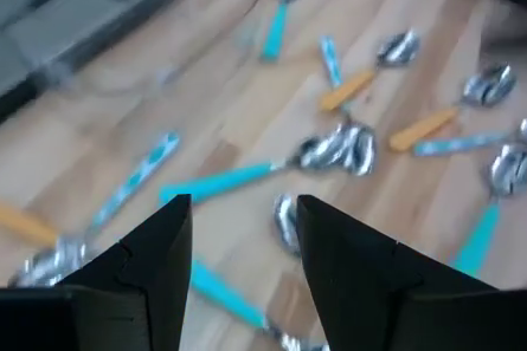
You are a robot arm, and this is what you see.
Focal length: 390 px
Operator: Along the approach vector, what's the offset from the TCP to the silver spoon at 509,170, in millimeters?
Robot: Approx. 245 millimeters.
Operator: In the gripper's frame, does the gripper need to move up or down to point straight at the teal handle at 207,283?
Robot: The gripper should go down.
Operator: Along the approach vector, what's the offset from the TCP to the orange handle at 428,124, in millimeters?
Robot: Approx. 302 millimeters.
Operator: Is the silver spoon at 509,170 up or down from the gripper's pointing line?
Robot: Shift down.
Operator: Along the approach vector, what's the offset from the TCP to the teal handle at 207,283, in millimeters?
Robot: Approx. 155 millimeters.
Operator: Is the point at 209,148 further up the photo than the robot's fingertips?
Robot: Yes.
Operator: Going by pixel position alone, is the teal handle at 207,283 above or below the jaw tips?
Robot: In the image, the teal handle at 207,283 is below the jaw tips.
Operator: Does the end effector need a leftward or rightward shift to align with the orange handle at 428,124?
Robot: Should be right.
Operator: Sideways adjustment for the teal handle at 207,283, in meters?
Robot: That's 0.012 meters to the left.
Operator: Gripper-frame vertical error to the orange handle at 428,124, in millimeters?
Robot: Go 65 millimeters down.
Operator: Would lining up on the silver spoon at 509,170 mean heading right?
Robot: yes
